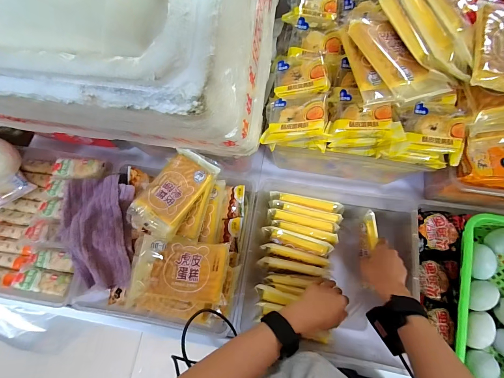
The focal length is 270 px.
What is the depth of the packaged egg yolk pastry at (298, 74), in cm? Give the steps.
Edges: (274, 80), (330, 80)
Physical span: about 9.0 cm
Span in pixels = 330 - 274 = 56 px
Depth = focal length * physical span / span in pixels = 270 * 9.0 / 56 = 43.4 cm
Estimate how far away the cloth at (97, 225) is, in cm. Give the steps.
Edges: (110, 174), (104, 289)
Physical span: about 22.4 cm
Span in pixels = sqrt((110 - 104)^2 + (289 - 174)^2) = 115 px
Depth = focal length * physical span / span in pixels = 270 * 22.4 / 115 = 52.6 cm
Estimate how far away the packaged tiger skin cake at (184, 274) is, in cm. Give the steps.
Edges: (131, 270), (227, 269)
Physical span: about 16.1 cm
Span in pixels = sqrt((227 - 131)^2 + (270 - 269)^2) = 96 px
Depth = focal length * physical span / span in pixels = 270 * 16.1 / 96 = 45.3 cm
